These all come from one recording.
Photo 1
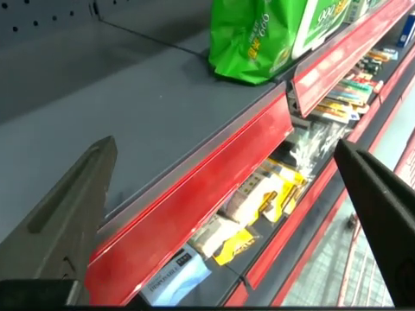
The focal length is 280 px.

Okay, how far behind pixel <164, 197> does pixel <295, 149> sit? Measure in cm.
Roughly 55.7 cm.
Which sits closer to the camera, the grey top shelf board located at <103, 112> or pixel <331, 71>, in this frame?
That's the grey top shelf board located at <103, 112>.
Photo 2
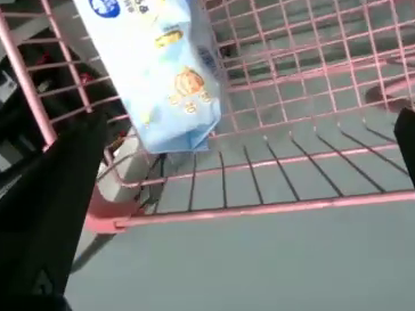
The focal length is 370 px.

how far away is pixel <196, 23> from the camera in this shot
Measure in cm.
Approximately 28.5 cm.
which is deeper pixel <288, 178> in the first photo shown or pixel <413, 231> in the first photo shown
Pixel <288, 178> in the first photo shown, I'd say.
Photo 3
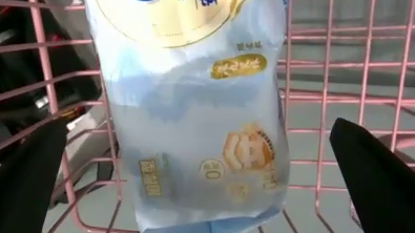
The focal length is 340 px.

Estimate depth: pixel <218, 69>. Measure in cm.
Roughly 13.7 cm from the viewpoint.
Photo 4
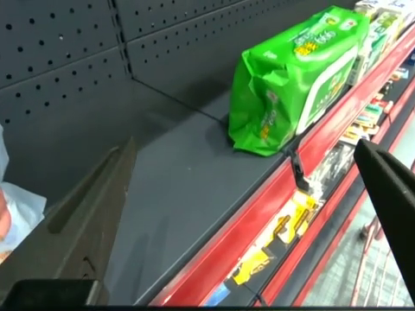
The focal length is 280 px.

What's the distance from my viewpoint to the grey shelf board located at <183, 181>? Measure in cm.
That's 30.2 cm.
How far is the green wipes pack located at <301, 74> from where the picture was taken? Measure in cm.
24.5 cm.
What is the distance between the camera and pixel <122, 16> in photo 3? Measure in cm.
Approximately 13.5 cm.
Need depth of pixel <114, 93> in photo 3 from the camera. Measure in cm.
Approximately 14.2 cm.
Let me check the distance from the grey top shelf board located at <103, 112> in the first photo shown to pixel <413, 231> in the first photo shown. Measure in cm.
Approximately 22.0 cm.
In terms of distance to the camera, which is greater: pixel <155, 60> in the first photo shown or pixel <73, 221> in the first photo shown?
The farther one is pixel <155, 60> in the first photo shown.
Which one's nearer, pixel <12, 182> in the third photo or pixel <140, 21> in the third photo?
Pixel <12, 182> in the third photo.
